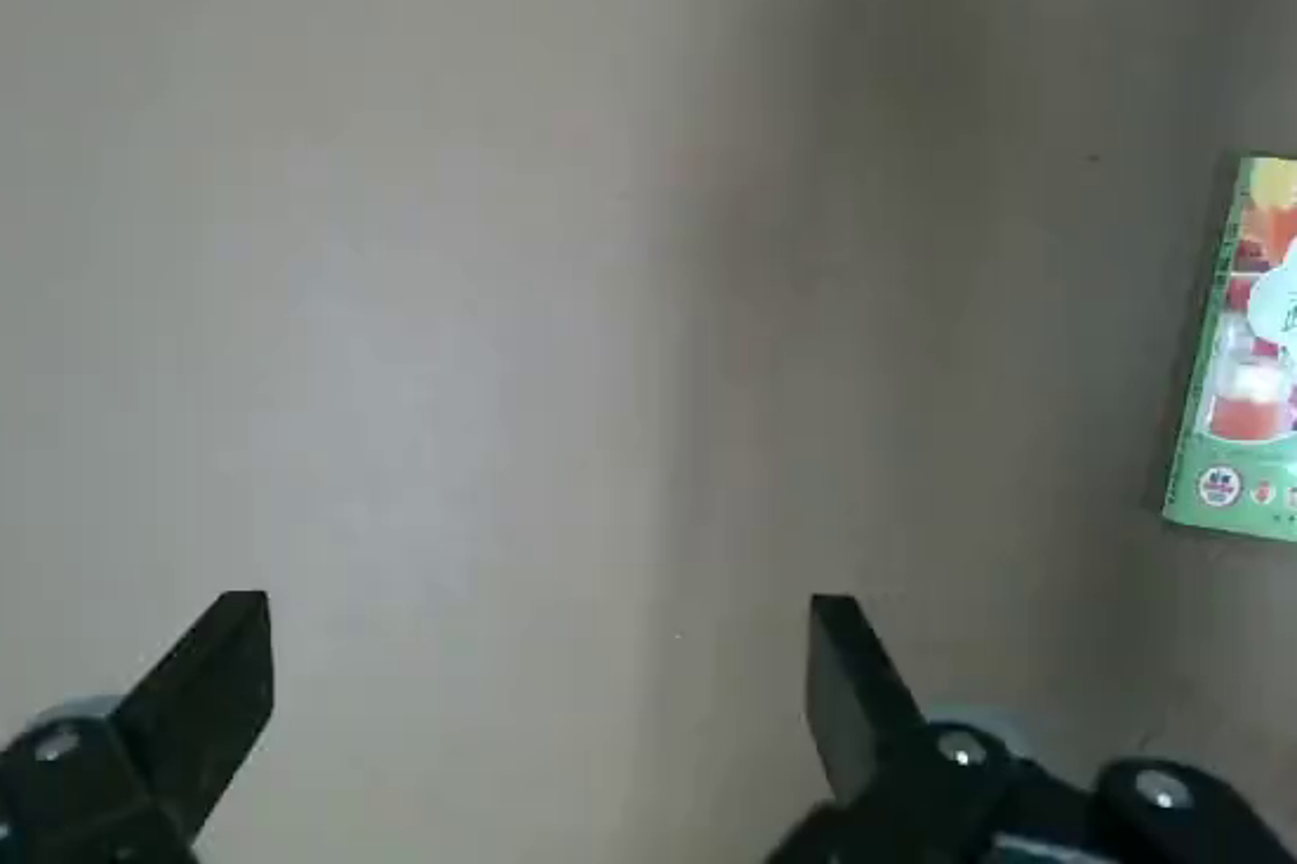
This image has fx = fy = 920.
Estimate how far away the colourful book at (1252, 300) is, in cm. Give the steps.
Physical size ≈ 24.6 cm
Opposite edges: (1252, 156), (1252, 535)
Size in the image = 535 - 156 = 379 px
Depth = focal length × physical size / size in the image = 920 × 24.6 / 379 = 59.7 cm
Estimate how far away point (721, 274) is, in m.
0.582
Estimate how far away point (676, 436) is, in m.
0.594
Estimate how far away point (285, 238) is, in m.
0.578
